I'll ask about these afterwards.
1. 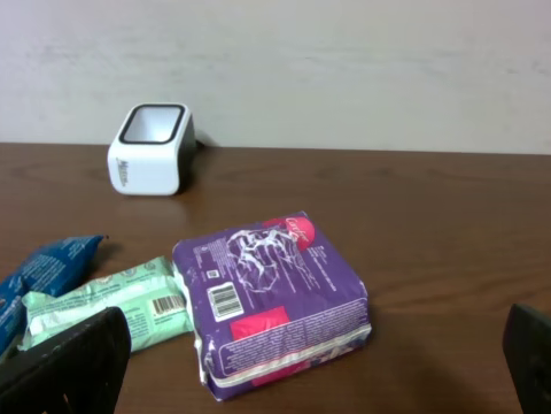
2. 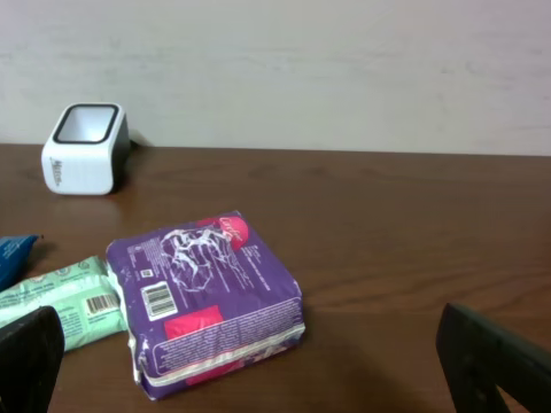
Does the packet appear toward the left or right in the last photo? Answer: left
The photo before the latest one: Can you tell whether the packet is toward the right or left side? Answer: left
